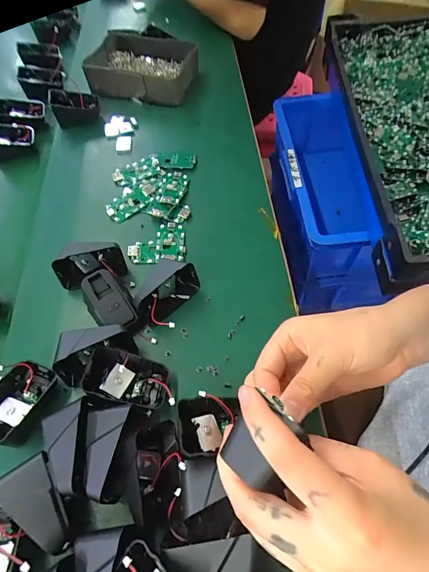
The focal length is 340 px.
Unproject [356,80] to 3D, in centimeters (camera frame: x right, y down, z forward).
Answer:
(26.6, -38.6, 63.9)

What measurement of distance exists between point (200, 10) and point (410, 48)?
1.405 ft

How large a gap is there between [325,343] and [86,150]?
44.3 centimetres

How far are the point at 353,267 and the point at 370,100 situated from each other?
29.5 cm

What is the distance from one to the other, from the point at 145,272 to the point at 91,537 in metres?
0.239

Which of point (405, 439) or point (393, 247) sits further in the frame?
point (393, 247)

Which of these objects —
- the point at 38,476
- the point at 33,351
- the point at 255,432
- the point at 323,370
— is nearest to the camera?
the point at 255,432

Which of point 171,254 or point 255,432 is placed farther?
point 171,254

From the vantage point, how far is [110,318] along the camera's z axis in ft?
1.080

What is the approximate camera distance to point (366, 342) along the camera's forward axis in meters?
0.233

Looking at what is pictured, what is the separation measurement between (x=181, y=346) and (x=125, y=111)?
39.4 centimetres

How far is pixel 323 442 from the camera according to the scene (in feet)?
0.702

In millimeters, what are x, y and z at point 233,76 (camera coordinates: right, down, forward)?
(31, -340, 553)

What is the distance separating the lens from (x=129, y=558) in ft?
0.724

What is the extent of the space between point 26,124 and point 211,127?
27.3 centimetres

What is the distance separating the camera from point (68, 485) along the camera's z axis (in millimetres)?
241

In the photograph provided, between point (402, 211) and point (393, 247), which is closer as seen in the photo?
point (393, 247)

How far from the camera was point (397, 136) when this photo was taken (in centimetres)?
55.9

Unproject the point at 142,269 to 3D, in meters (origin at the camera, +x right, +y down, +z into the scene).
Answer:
(-0.081, -0.019, 0.383)

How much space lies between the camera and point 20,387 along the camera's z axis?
1.006 ft

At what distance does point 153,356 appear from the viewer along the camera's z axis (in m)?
0.332

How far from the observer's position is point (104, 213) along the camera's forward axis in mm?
423

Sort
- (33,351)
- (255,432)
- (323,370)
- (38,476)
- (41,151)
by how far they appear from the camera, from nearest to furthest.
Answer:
1. (255,432)
2. (323,370)
3. (38,476)
4. (33,351)
5. (41,151)
